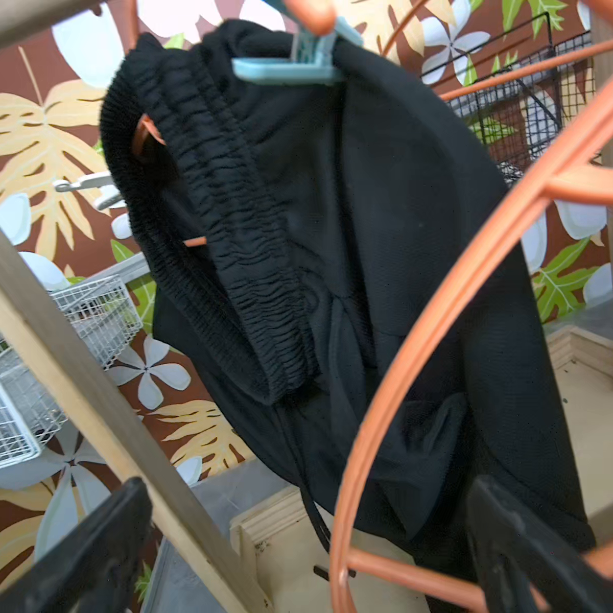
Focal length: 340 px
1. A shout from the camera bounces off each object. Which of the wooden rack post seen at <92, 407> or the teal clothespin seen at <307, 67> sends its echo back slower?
The wooden rack post.
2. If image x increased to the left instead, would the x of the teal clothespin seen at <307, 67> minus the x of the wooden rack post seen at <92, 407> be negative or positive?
Negative.
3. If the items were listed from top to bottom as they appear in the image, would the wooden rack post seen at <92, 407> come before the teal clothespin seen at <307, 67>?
No.
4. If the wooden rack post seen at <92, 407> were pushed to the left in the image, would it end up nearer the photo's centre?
No.
